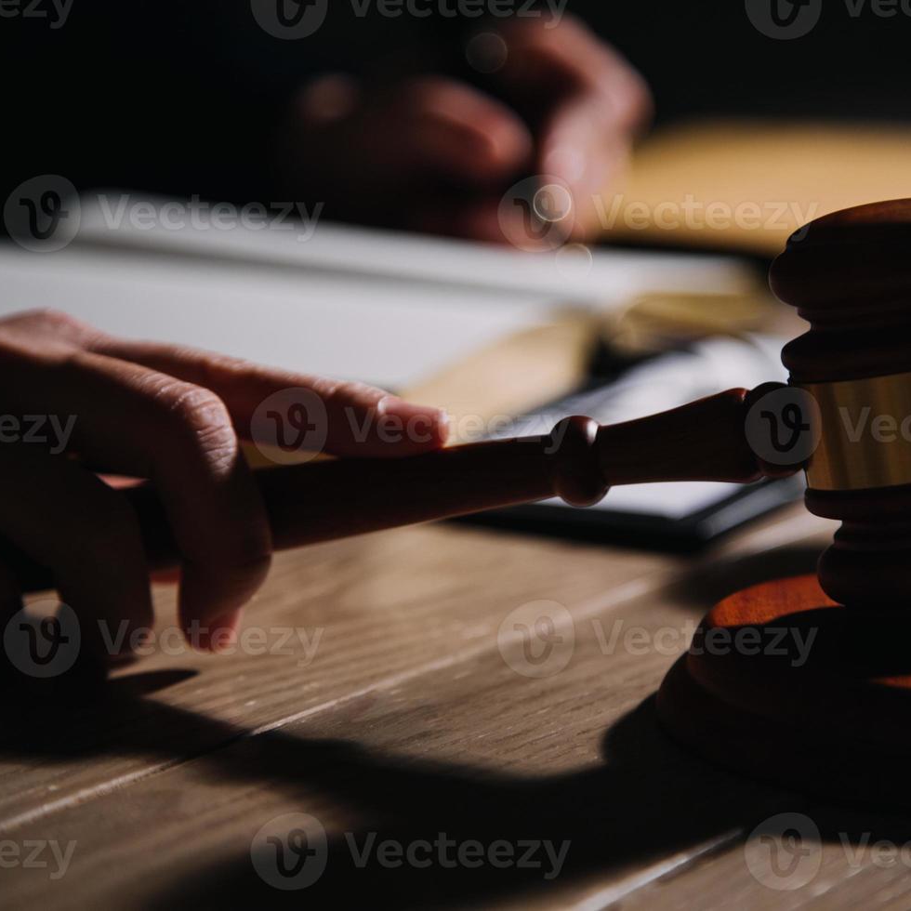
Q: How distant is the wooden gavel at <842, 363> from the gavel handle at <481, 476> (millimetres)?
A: 79
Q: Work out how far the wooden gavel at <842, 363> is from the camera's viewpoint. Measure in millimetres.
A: 361
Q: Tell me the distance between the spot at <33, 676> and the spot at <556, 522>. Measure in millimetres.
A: 148
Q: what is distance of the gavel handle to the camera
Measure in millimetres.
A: 402
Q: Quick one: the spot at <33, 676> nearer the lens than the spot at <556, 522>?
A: yes
